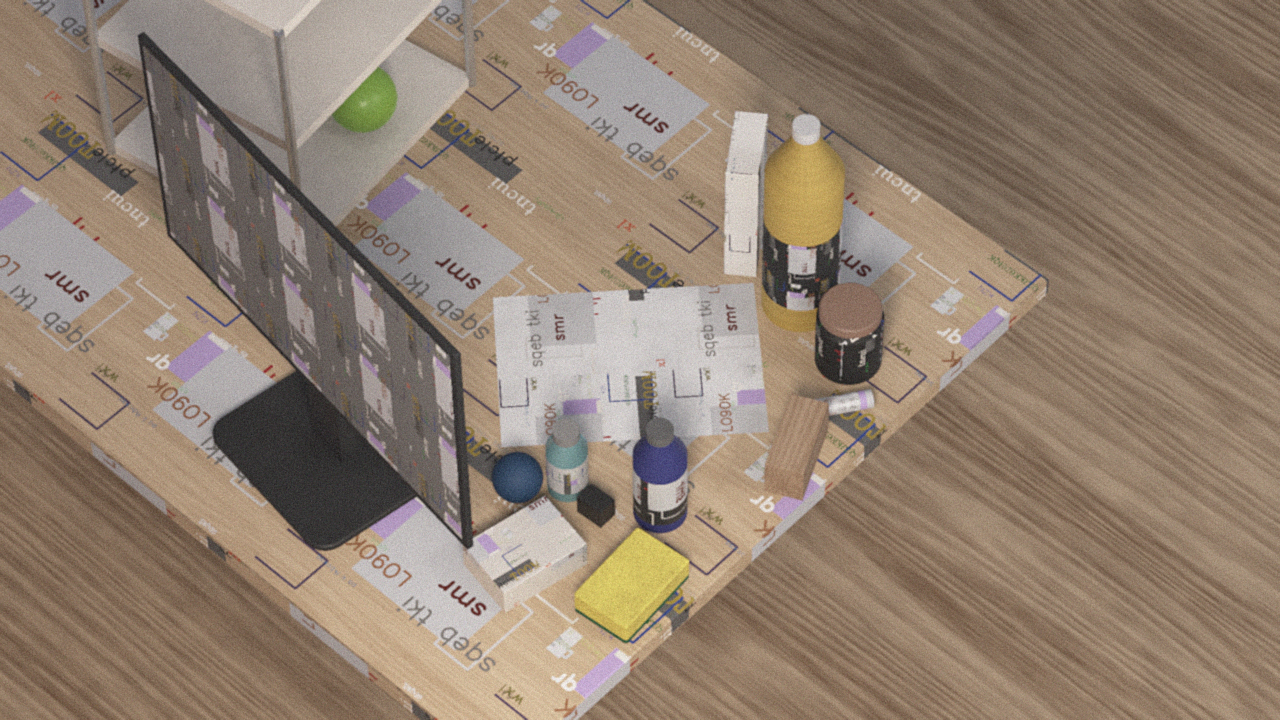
For this image, determine the depth of the box at (745,193). Use a full sentence.
The image puts the box at (745,193) at a depth of 4.86 m.

How far is the point at (775,71) to the bottle at (801,226)? Use a full sentence.
A string stretched from the point at (775,71) to the bottle at (801,226) would measure 1.58 m.

Is the bottle at (801,226) more than 8.6 m from where the picture was taken? Answer yes or no.
no

How much distance separates the camera from the ball at (517,477)? Use a full sentence.
Measured from the camera, the ball at (517,477) is 4.75 m away.

Range to the point at (805,476)? Use a full sentence.
The point at (805,476) appears at a camera distance of 4.77 m.

Guess how far the point at (343,369) is from the lens. Use a full sentence.
The depth of the point at (343,369) is 4.62 m.

Tell me if the point at (499,585) is beyond 3 m from the camera. Answer yes or no.
yes

